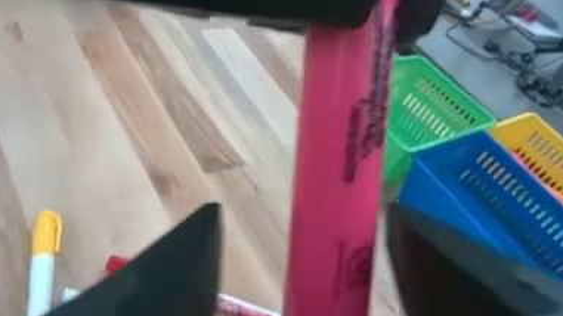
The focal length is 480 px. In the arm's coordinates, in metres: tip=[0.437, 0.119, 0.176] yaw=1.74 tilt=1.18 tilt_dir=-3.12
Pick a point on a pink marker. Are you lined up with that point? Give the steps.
Pink marker: at (343, 121)
Where the gripper would land if lowered vertically: (305, 219)
Offset right in the image ~ -0.007 m, after correcting for the viewing angle (in raw pixels, the point is right of the landing spot)
Offset up in the image ~ -0.001 m
Image right, in the arm's axes = (cos(yaw), sin(yaw)) = (cos(1.74), sin(1.74)) = (-0.168, 0.986)
Image up, in the arm's axes = (-sin(yaw), cos(yaw)) = (-0.986, -0.168)
Move = offset right * image right + offset up * image up = -0.007 * (-0.168, 0.986) + (-0.001) * (-0.986, -0.168) = (0.002, -0.007) m
Goal = tip + move = (0.437, 0.119) + (0.002, -0.007) = (0.439, 0.112) m
Distance to move = sqrt(0.002**2 + (-0.007)**2) = 0.007 m
Lined up (within 0.02 m)? 0.007 < 0.02, so yes
